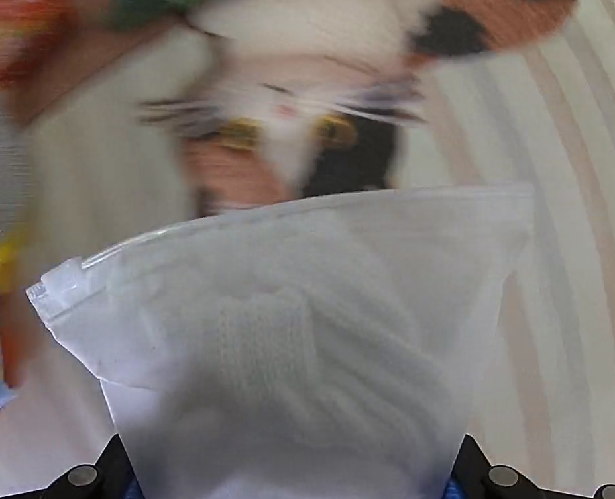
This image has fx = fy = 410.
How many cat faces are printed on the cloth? There is one cat face in view.
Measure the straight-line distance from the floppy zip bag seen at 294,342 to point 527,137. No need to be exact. 123 millimetres.
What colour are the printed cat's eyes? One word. Yellow
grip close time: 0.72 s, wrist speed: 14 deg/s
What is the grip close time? The grip close time is 0.72 s.
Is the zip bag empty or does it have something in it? The zip bag has something white and ribbed in it.
